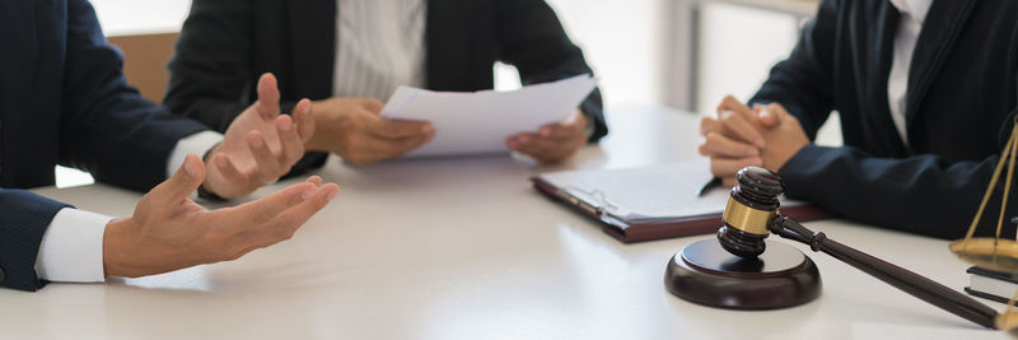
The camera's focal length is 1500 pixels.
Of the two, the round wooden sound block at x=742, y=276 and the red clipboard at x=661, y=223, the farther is the red clipboard.
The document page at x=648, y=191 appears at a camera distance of 131.4 cm.
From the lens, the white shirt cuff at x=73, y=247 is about 111.7 cm away.
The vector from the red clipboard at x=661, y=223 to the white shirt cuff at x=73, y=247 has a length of 45.7 cm.
